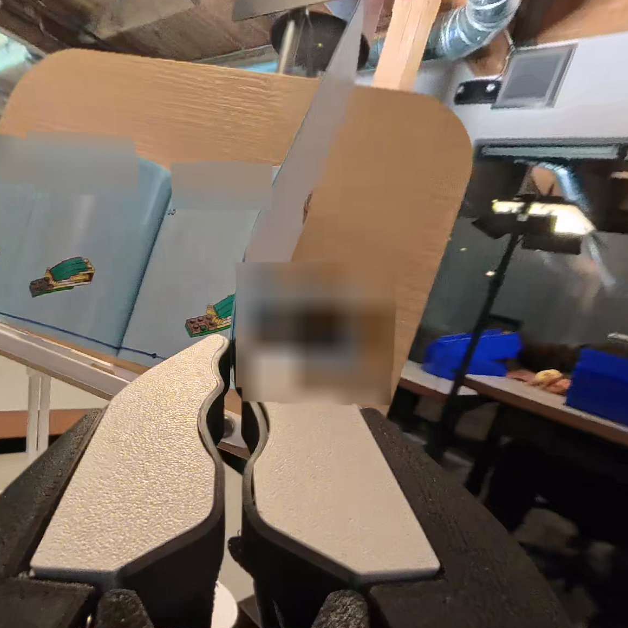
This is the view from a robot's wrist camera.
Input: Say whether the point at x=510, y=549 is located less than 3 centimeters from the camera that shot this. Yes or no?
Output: no
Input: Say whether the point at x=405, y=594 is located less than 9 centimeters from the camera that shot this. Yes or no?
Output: yes
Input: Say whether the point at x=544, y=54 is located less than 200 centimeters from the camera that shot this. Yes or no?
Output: no
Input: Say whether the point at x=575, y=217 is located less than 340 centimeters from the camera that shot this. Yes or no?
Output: yes
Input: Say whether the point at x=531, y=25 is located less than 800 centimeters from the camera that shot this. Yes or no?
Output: yes
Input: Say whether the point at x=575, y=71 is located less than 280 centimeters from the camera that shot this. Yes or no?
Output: no
